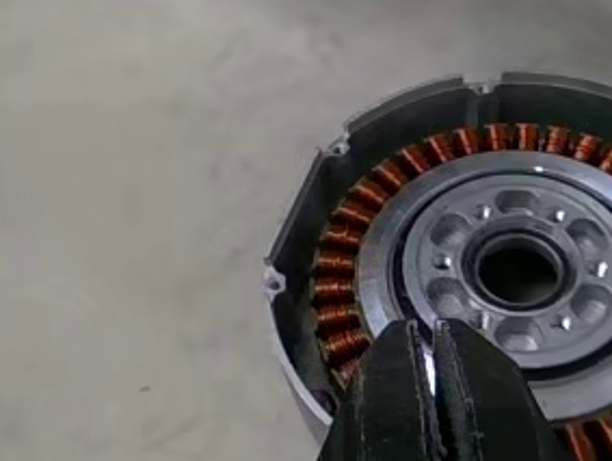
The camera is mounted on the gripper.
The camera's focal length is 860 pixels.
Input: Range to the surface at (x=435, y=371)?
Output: 84 millimetres, roughly.
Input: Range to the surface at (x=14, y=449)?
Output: 125 millimetres, roughly.
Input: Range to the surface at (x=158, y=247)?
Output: 144 millimetres, roughly.
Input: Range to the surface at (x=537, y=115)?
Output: 133 millimetres, roughly.
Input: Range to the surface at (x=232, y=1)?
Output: 181 millimetres, roughly.
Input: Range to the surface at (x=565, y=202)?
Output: 119 millimetres, roughly.
